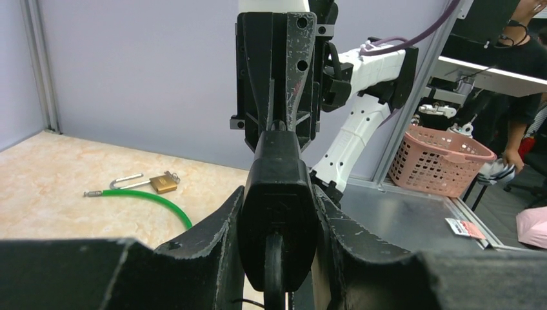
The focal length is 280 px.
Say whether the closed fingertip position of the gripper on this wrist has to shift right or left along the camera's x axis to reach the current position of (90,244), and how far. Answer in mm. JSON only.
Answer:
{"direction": "left", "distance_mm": 23}

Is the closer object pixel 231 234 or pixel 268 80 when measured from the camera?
pixel 231 234

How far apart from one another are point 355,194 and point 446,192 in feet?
1.097

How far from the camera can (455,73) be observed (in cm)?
88.5

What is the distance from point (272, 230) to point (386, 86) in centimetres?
49.8

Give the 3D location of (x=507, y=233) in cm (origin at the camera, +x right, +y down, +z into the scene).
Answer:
(194.6, 66.3, 233.1)

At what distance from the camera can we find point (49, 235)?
491mm

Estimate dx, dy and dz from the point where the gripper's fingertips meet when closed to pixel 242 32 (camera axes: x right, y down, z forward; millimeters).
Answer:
(-27, -112, 60)

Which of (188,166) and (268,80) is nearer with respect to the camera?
(268,80)

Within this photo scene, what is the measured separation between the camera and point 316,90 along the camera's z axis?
9.05 inches

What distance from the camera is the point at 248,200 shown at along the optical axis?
0.322 ft

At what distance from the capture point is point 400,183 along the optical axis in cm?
90.0

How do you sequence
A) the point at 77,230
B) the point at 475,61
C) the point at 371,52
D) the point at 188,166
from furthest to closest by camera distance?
the point at 475,61 → the point at 188,166 → the point at 77,230 → the point at 371,52

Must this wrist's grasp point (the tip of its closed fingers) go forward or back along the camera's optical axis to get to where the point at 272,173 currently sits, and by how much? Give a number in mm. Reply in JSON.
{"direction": "back", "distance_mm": 47}

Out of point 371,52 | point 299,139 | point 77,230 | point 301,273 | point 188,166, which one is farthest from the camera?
point 188,166

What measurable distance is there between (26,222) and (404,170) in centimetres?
94.5

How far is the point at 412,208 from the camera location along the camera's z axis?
0.815 metres

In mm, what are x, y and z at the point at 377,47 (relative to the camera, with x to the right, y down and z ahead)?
(173, -186, 481)

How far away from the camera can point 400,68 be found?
0.495 meters

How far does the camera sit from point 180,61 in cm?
74.9

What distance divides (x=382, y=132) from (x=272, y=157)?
0.788 m

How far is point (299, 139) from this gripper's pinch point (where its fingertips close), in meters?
0.090

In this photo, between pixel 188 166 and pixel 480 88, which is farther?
pixel 480 88

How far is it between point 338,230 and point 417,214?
0.815 m

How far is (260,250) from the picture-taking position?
0.326 feet

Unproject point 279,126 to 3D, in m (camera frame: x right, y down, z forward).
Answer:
(0.001, -0.018, 0.174)

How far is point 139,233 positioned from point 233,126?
40.8 centimetres
